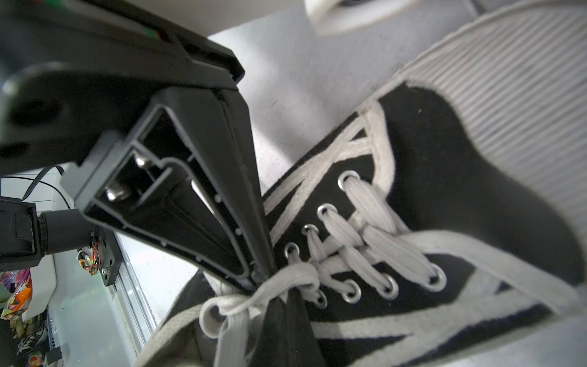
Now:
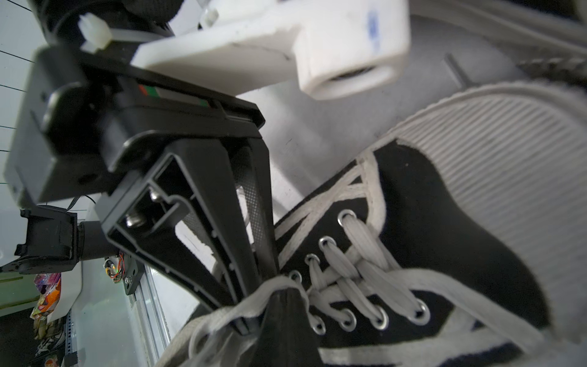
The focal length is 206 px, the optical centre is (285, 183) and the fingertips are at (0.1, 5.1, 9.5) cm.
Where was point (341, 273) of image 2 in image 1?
[342, 242]
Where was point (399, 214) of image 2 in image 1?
[407, 171]
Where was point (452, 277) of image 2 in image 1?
[472, 237]
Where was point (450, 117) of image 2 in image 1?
[476, 45]
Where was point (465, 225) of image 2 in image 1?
[489, 177]
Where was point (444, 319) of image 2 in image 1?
[463, 283]
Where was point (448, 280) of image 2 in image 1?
[468, 241]
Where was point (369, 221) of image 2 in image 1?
[375, 182]
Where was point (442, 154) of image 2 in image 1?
[465, 92]
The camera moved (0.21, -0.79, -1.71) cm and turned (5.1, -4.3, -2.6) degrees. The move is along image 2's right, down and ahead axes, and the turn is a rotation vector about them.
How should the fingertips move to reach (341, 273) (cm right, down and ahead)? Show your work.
In image 1: (342, 242)
Lens distortion: small
Without the rotation = (342, 242) rotated by (-5.1, 4.3, 2.6) degrees = (358, 267)
Parallax in x = 358 − 341 = 17 px
Pixels from centre = 358 − 285 = 73 px
Depth = (focal length × move right − pixels from centre × move ahead) ÷ parallax = (206 × 0.21 − 73 × (-1.71)) ÷ 17 = (43.26 − (-124.83)) ÷ 17 = 168.09 ÷ 17 = 9.9 cm
Right of the camera ≈ 2.7 cm
Down from the camera ≈ 4.0 cm
From the fingertips = (right, down, depth) − fingertips = (2.7, 4.0, 9.9) − (0.1, 5.1, 9.5) = (2.6, -1.1, 0.4) cm
Between the fingers? maybe
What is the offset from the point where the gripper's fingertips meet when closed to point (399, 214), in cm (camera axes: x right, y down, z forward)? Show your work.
In image 1: (407, 171)
Lens distortion: small
Without the rotation = (407, 171) rotated by (-5.1, 4.3, 2.6) degrees = (429, 195)
Parallax in x = 429 − 399 = 30 px
Pixels from centre = 429 − 285 = 144 px
Depth = (focal length × move right − pixels from centre × move ahead) ÷ parallax = (206 × 0.21 − 144 × (-1.71)) ÷ 30 = (43.26 − (-246.24)) ÷ 30 = 289.5 ÷ 30 = 9.7 cm
Right of the camera ≈ 5.3 cm
Down from the camera ≈ 1.3 cm
From the fingertips = (right, down, depth) − fingertips = (5.3, 1.3, 9.7) − (0.1, 5.1, 9.5) = (5.2, -3.8, 0.2) cm
Between the fingers? no
